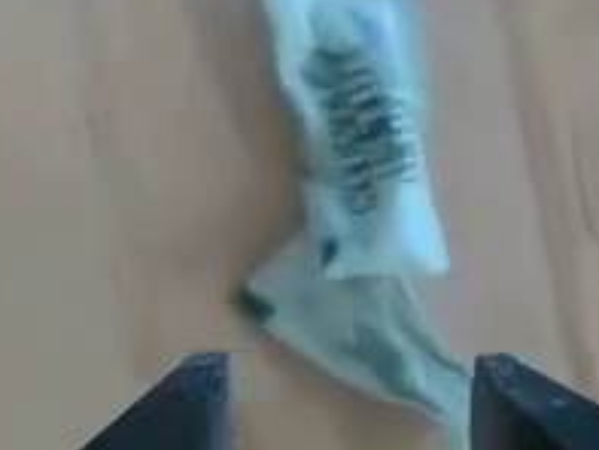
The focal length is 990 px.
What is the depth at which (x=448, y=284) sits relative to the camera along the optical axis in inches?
7.80

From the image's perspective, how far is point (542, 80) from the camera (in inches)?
7.99

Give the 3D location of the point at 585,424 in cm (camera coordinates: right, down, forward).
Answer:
(2.5, 1.7, 8.7)

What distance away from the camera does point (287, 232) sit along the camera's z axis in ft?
0.60

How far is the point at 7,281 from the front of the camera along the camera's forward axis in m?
0.17

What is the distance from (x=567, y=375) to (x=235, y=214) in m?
0.08

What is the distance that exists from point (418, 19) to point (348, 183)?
0.123 ft

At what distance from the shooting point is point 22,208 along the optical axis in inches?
6.62

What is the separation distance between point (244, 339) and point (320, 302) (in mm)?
16

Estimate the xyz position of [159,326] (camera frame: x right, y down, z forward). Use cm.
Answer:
(-2.5, 1.8, 17.8)

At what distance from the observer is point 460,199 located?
0.650ft

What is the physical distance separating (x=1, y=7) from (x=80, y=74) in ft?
0.06

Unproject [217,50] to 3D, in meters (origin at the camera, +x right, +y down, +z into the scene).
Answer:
(-0.015, -0.032, 0.179)

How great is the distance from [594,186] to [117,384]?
10.7cm

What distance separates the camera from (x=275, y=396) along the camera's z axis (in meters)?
0.19

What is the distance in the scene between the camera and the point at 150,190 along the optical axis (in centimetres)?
17.6

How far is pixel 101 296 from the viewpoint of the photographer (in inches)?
6.85
